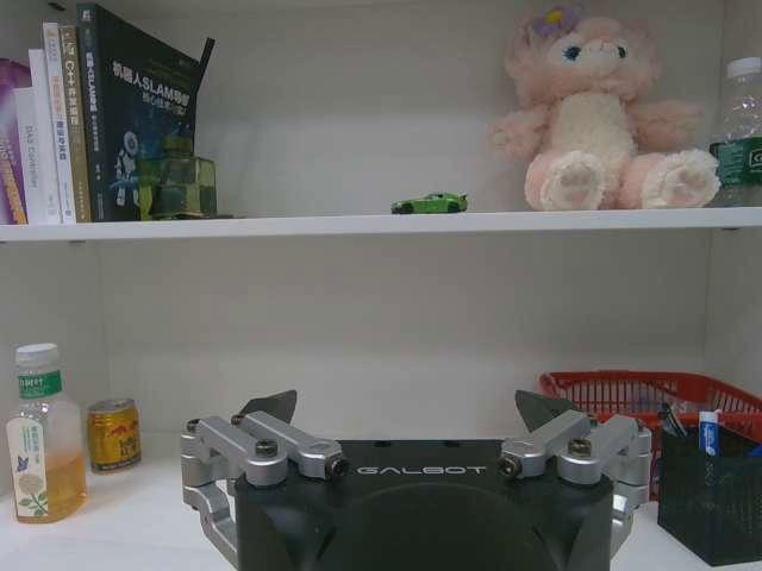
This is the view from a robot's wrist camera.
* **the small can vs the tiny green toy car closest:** The tiny green toy car
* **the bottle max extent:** 208 millimeters
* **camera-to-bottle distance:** 526 millimeters
